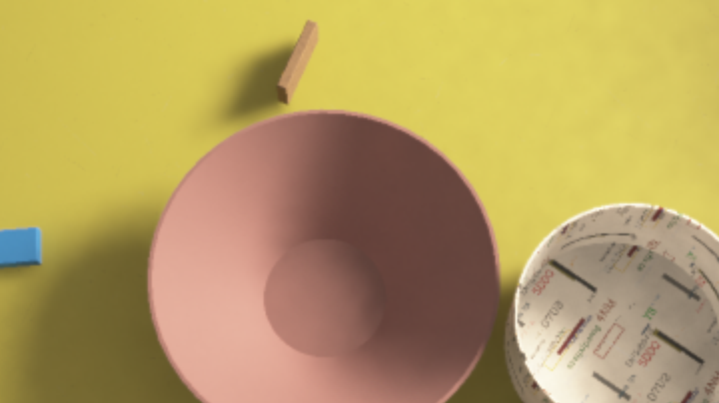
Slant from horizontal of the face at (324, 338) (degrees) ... 0
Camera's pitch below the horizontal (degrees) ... 71
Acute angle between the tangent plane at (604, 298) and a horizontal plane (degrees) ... 0
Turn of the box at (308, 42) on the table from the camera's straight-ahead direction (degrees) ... 22
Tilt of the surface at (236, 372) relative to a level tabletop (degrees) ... 41
